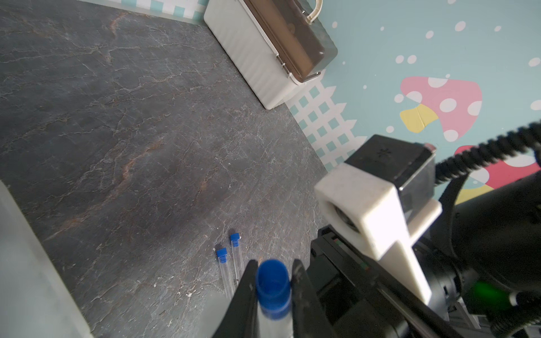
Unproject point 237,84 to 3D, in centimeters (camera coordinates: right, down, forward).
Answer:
(-9.9, -21.0, 53.0)

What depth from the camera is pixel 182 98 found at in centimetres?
38.8

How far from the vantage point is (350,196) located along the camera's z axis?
0.266ft

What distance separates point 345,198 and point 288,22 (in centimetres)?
49.3

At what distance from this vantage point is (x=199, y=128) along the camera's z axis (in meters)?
0.385

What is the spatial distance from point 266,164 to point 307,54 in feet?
0.880

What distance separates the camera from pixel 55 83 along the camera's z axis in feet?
0.849

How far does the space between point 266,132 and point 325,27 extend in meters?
0.346

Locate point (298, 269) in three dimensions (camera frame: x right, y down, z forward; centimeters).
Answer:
(1.2, 4.4, 8.5)

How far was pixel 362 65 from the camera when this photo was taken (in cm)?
54.5

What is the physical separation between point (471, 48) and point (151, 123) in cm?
68.8

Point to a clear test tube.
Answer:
[273, 282]

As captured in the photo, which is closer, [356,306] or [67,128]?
[356,306]

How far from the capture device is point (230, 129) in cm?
44.2

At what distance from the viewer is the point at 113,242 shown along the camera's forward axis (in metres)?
0.234

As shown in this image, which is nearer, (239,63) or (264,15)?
(264,15)

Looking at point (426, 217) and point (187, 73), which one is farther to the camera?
point (187, 73)

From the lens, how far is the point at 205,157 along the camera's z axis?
1.209 feet
